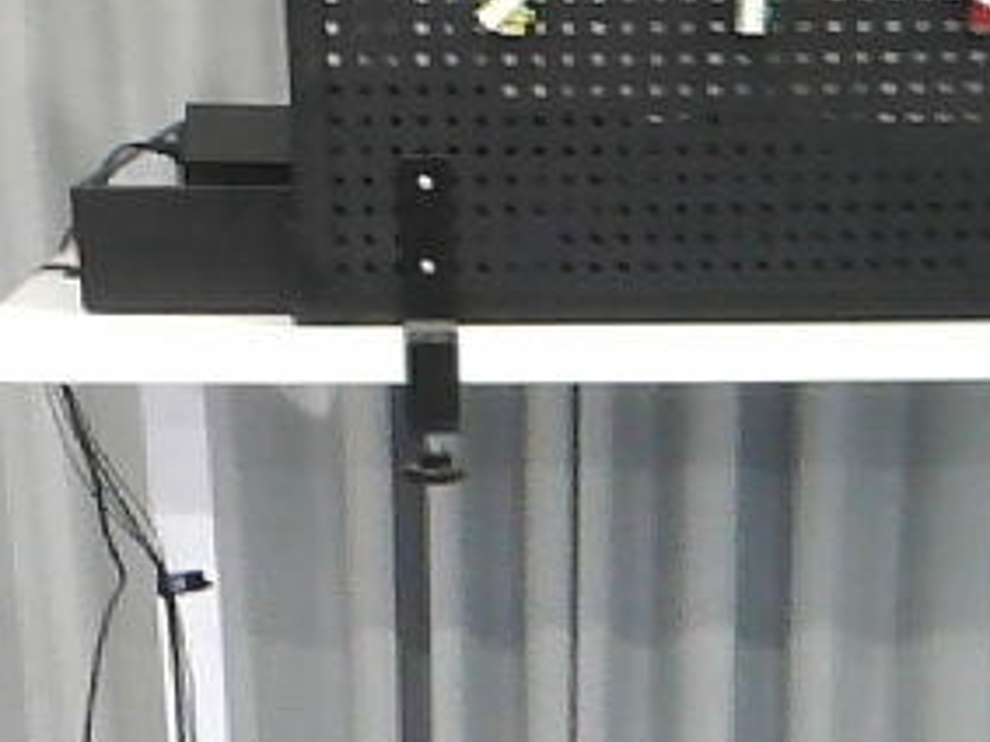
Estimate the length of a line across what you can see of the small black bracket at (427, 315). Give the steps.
Physical size ~ 17.6 cm
Edge pixels: (423, 158), (432, 480)
Size in the image = sqrt((432 - 423)**2 + (480 - 158)**2) = 322 px
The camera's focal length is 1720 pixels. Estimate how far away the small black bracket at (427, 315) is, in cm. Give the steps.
Depth = focal length * physical size / size in the image = 1720 * 17.6 / 322 = 94.0 cm
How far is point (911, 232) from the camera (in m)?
0.966
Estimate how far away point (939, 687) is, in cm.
179.4
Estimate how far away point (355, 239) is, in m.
0.959
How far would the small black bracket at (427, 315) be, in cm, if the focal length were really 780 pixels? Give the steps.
Depth = focal length * physical size / size in the image = 780 * 17.6 / 322 = 42.6 cm
